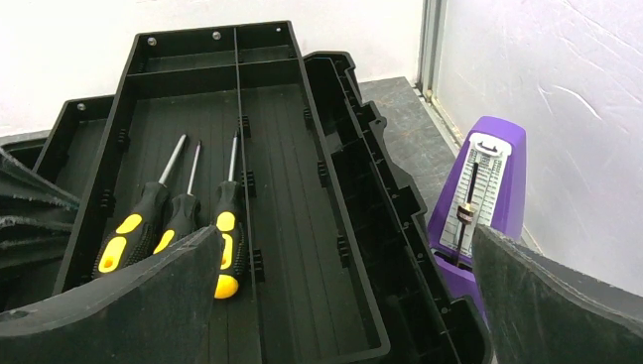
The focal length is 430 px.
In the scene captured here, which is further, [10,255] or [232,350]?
[10,255]

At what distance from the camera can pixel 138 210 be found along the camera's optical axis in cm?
26.4

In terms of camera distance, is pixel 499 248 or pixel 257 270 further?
pixel 257 270

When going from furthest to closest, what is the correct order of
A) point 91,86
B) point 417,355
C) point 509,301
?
point 91,86 → point 417,355 → point 509,301

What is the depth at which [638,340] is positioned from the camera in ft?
0.198

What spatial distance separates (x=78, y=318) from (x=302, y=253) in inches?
7.46

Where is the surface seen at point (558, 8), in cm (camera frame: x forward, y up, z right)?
(41.4, 17.4, 23.8)

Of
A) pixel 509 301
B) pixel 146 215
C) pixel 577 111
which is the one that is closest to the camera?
pixel 509 301

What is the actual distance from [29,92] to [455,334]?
73.8 centimetres

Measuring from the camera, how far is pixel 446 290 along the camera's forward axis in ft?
0.838

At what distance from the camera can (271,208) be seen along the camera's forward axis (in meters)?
0.289

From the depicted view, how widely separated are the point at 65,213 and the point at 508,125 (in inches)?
12.89

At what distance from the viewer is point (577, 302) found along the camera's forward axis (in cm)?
7.9

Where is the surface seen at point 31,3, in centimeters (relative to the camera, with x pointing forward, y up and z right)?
(61.7, 24.7, -40.0)

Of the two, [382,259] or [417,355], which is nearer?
[417,355]

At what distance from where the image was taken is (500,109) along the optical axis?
0.559 metres

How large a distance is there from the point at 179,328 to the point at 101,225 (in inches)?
7.39

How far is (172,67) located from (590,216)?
450 millimetres

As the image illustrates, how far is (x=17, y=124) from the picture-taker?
0.730 metres

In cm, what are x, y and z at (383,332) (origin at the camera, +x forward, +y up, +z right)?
(19.6, -7.0, 2.9)

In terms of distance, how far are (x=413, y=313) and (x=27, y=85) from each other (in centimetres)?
69.8

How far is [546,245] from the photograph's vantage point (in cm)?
50.2

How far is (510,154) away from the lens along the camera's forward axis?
0.320 m
